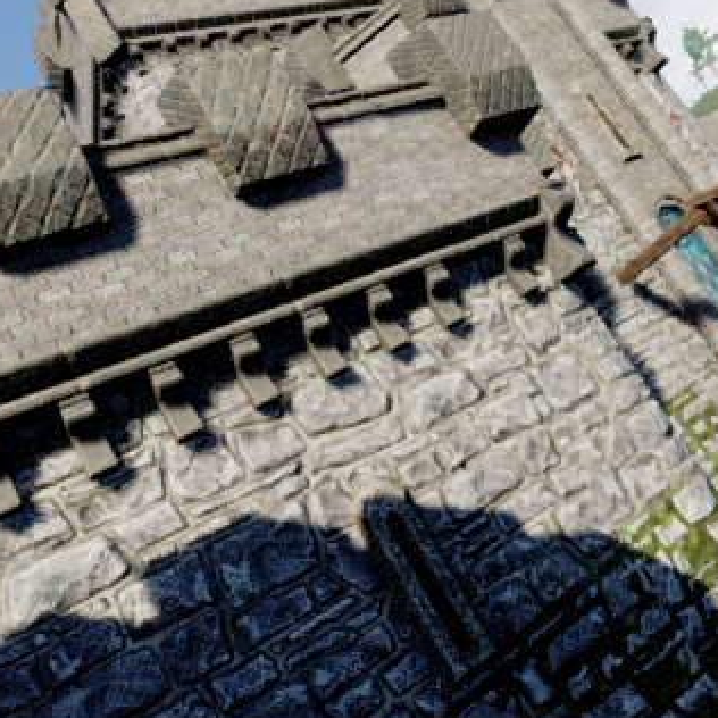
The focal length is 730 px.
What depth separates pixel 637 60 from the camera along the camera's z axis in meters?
21.8

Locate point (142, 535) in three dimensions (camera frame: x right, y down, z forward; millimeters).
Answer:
(-2307, 1885, 7777)

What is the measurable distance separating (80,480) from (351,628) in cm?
335

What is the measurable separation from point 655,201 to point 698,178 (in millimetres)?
1608

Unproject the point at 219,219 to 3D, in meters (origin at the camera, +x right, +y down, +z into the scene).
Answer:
(-1.74, -1.74, 9.22)

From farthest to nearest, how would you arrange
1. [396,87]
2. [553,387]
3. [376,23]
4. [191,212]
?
[376,23] → [396,87] → [553,387] → [191,212]

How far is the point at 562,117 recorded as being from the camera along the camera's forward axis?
1884 cm

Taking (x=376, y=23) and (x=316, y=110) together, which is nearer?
(x=316, y=110)

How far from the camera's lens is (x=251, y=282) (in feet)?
29.4

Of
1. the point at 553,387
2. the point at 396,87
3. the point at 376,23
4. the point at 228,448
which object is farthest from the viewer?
the point at 376,23

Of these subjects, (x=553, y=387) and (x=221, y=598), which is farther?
(x=553, y=387)

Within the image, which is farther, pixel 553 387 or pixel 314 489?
pixel 553 387

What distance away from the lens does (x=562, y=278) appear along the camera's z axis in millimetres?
11219

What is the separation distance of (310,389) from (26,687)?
14.3ft

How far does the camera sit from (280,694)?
7507 mm

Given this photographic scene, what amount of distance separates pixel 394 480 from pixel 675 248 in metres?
13.5

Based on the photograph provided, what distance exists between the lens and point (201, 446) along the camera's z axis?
8.40 meters

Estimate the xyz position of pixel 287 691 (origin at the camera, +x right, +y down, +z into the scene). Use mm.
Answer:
(-742, 3488, 7537)

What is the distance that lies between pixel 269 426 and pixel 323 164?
3.61 m

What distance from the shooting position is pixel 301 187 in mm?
9847

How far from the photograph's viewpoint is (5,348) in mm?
7699

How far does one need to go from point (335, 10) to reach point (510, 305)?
16.4 metres

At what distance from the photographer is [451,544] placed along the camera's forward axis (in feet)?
28.9
